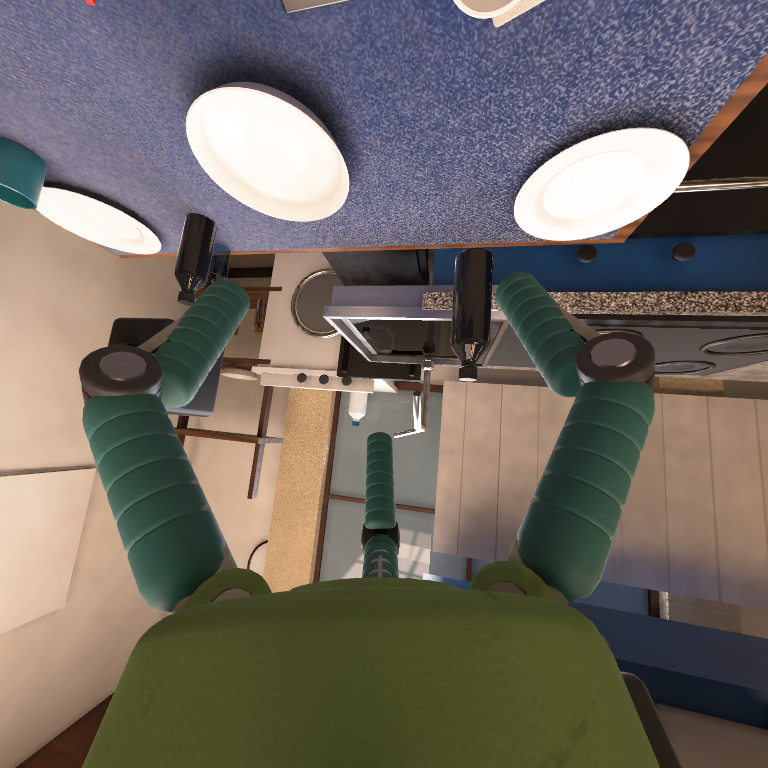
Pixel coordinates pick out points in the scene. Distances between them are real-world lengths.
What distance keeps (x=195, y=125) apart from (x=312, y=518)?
1991mm

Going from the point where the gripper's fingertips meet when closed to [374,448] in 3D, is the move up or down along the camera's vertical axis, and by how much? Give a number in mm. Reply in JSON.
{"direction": "down", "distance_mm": 45}

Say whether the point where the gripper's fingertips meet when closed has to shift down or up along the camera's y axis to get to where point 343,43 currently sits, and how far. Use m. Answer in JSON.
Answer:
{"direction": "up", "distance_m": 0.421}

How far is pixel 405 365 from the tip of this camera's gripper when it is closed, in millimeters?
1439

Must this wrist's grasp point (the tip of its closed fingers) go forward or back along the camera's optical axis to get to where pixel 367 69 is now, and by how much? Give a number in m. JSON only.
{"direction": "forward", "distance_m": 0.288}

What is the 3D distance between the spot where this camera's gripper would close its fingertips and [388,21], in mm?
482

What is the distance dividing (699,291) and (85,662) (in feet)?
10.558

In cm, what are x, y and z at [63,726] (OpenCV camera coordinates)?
(-172.7, 184.6, 165.9)

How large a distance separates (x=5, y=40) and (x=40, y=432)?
1713 mm

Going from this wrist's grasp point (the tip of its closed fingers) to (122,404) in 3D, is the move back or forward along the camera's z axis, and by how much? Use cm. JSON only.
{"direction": "back", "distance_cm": 6.7}

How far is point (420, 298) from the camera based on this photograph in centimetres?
88.5

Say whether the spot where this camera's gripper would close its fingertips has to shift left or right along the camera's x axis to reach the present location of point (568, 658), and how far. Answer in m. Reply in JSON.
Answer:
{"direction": "right", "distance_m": 0.025}

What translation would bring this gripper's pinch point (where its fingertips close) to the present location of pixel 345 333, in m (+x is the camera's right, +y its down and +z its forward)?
(-0.131, -0.165, 0.951)

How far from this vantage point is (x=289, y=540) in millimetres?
2004

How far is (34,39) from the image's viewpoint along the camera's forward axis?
1.378ft

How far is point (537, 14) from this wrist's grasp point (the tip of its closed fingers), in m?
0.494

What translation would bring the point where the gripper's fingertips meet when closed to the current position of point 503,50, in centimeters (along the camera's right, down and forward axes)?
(15.2, -40.3, 25.4)

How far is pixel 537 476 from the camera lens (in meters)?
1.680

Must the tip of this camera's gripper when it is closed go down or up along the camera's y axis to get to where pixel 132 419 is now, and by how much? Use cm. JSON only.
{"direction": "down", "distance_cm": 1.9}

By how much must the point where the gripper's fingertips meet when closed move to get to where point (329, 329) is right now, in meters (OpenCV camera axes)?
(-0.303, -0.294, 1.601)
